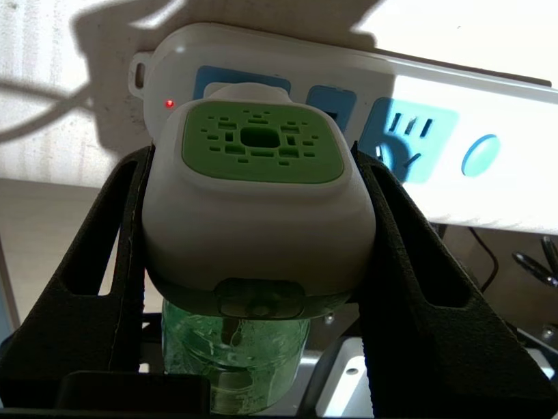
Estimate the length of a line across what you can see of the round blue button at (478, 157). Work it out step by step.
Actual size ≈ 1.9 cm
Endpoints: (467, 175), (494, 134)
Size in the image = √((494 − 467)² + (175 − 134)²) = 49 px
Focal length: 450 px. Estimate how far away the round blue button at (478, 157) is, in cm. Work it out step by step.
Distance from the camera = focal length × actual size ÷ size in the image = 450 × 1.9 ÷ 49 = 17.4 cm
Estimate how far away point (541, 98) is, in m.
0.171
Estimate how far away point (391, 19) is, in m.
0.170
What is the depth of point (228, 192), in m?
0.083
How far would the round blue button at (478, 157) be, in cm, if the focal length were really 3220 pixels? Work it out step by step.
Distance from the camera = focal length × actual size ÷ size in the image = 3220 × 1.9 ÷ 49 = 124.9 cm
